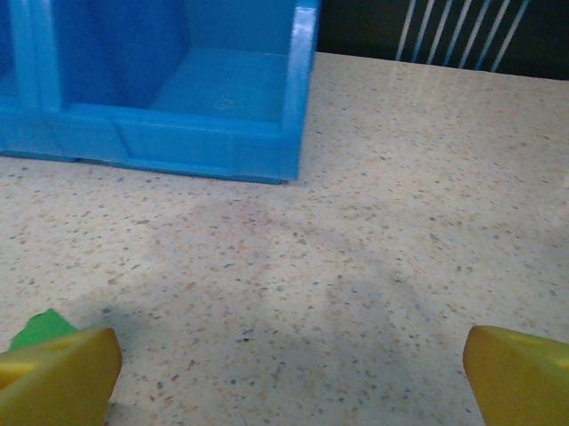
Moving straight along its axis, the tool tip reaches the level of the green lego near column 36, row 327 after 1.5 inches.
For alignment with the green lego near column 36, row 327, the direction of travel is left.
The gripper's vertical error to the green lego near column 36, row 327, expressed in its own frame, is 1.2 inches down.
